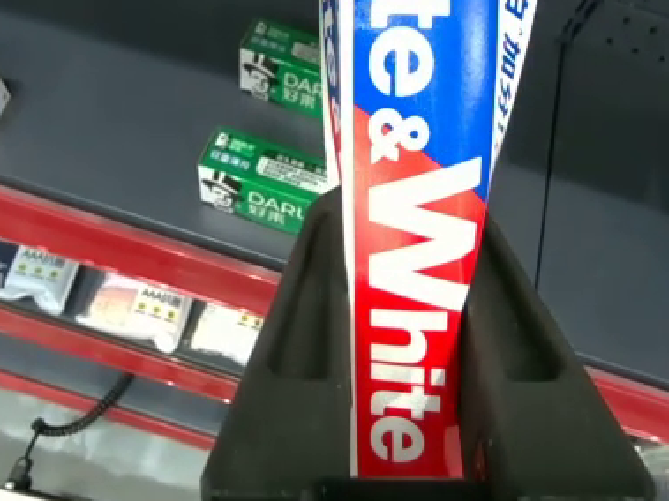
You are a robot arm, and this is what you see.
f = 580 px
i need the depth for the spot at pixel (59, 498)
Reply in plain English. Seen from the camera, the spot at pixel (59, 498) lies at a depth of 109.6cm.
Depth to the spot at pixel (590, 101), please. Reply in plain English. The spot at pixel (590, 101) appears at a camera distance of 47.3cm.
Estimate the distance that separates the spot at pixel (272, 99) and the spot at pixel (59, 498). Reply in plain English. The distance of the spot at pixel (272, 99) from the spot at pixel (59, 498) is about 100.2cm.
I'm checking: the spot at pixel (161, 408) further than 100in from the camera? nope
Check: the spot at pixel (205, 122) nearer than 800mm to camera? yep
